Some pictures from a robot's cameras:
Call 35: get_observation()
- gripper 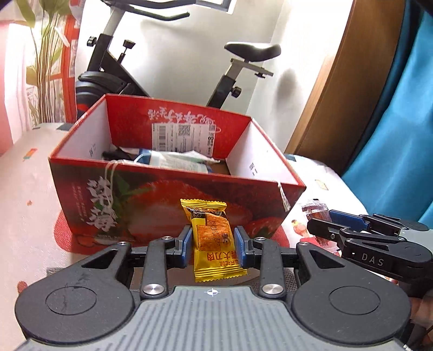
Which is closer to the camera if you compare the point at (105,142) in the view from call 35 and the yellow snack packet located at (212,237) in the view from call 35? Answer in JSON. {"value": "yellow snack packet located at (212,237) in the view from call 35"}
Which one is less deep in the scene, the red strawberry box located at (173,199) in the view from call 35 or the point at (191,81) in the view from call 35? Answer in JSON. {"value": "red strawberry box located at (173,199) in the view from call 35"}
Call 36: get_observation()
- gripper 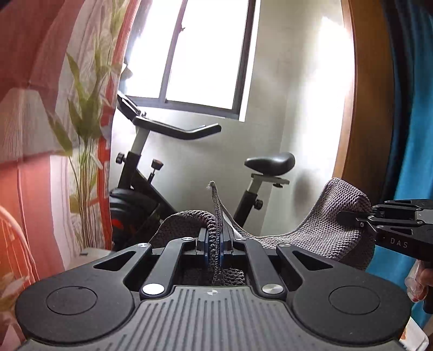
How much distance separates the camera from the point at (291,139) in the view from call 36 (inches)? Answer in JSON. {"value_in": 43.7}
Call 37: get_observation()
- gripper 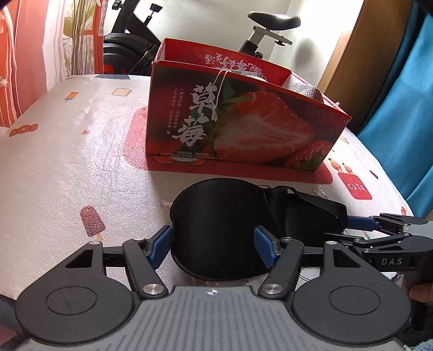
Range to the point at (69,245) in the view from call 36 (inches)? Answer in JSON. {"value_in": 17.6}
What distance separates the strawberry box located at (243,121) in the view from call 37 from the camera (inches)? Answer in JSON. {"value_in": 9.9}
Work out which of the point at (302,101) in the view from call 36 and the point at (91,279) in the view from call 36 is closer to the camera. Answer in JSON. {"value": "point at (91,279) in the view from call 36"}
